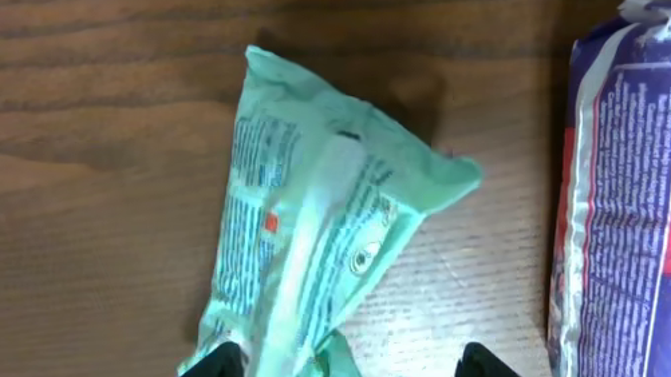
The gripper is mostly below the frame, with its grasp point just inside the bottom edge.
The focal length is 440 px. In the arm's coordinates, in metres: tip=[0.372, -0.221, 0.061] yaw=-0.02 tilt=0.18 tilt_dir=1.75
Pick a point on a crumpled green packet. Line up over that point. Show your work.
Crumpled green packet: at (319, 239)
Going straight down, the gripper lands at: (350, 296)
Offset right in the image ≈ -0.008 m
Offset up in the image ≈ 0.019 m
Image right, in the arm's axes = (cos(yaw), sin(yaw)) = (cos(-0.02), sin(-0.02)) = (1.000, -0.020)
Image up, in the arm's axes = (-sin(yaw), cos(yaw)) = (0.020, 1.000)
Move = offset right · image right + offset up · image up = -0.008 · (1.000, -0.020) + 0.019 · (0.020, 1.000) = (-0.008, 0.019) m
Target = tip + move = (0.372, -0.221) + (-0.008, 0.019) = (0.364, -0.202) m
Length of the move = √((-0.008)² + 0.019²) = 0.021 m
Lined up before the move (within 0.02 m)? 0.021 ≥ 0.02, so no
